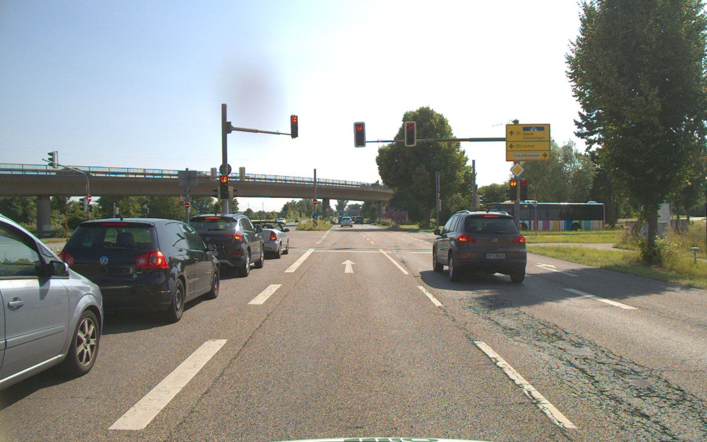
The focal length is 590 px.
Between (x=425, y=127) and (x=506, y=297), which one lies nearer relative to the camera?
(x=506, y=297)

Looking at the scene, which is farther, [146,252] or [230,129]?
[230,129]

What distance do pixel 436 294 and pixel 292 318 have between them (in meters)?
3.90

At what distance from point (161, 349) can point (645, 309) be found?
7944 millimetres

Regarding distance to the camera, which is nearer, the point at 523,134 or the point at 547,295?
the point at 547,295

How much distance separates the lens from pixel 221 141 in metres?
29.1

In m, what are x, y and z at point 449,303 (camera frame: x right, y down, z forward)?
(1.60, 1.46, 10.60)

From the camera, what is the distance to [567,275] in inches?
647

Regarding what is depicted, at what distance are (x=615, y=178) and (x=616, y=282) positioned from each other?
776 cm

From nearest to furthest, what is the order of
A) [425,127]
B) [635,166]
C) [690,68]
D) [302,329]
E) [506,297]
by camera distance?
[302,329] → [506,297] → [690,68] → [635,166] → [425,127]

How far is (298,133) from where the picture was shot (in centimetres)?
3230

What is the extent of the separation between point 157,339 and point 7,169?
66.8 m

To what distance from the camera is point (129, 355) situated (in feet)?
21.7

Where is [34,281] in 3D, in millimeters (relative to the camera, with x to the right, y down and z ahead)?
(-2696, 508, 4935)

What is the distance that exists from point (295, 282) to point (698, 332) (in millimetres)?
8371

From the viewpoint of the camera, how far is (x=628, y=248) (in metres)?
21.9

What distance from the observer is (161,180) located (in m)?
78.1

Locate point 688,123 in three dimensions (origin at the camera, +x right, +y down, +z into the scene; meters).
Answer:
(10.59, -2.87, 19.13)

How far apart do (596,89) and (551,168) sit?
52.1 meters

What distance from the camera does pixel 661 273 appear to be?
16.4 metres

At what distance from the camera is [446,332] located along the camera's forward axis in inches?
315

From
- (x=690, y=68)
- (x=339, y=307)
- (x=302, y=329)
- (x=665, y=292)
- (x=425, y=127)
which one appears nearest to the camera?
(x=302, y=329)

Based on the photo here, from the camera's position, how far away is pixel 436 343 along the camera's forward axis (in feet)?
23.4
